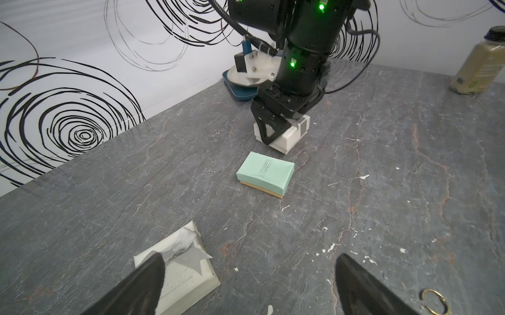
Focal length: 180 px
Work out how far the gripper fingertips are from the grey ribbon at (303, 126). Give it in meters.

Around 0.266 meters, I'd say.

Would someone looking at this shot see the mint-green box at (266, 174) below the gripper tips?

No.

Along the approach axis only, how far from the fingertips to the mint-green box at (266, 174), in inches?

Roughly 6.7 inches ahead of the tips.

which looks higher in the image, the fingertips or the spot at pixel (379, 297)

In the image, the fingertips appear higher than the spot at pixel (379, 297).

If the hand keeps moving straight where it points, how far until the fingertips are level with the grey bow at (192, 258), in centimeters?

6.4 centimeters from the fingertips.

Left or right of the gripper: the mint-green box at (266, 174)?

Right, I think.

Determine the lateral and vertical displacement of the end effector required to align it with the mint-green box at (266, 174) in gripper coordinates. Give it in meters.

It's 0.024 meters to the right and 0.056 meters down.

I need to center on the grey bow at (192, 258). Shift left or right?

The grey bow at (192, 258)? left.

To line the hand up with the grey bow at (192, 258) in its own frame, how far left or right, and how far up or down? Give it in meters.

The alignment correction needed for the grey bow at (192, 258) in the gripper frame is 0.064 meters to the left and 0.091 meters down.

